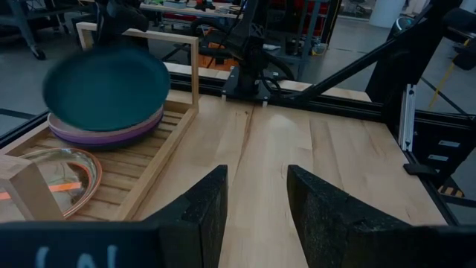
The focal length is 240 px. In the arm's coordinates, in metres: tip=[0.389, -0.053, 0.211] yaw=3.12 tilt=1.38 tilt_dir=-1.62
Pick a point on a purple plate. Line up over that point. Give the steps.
Purple plate: at (111, 135)
Going straight down, the gripper lands: below the picture
Error right in the picture ≈ -0.205 m
Error up in the picture ≈ 0.256 m
Picture right, in the arm's axes = (cos(yaw), sin(yaw)) = (cos(3.12), sin(3.12)) = (-1.000, 0.022)
Picture up, in the arm's axes = (-sin(yaw), cos(yaw)) = (-0.022, -1.000)
Move = error right × picture right + error up × picture up = -0.205 × (-1.000, 0.022) + 0.256 × (-0.022, -1.000) = (0.199, -0.261) m
Target = tip + move = (0.389, -0.053) + (0.199, -0.261) = (0.588, -0.314) m
Length of the move = √(0.199² + (-0.261)²) = 0.328 m
Lined up already (within 0.02 m)? 0.328 ≥ 0.02, so no
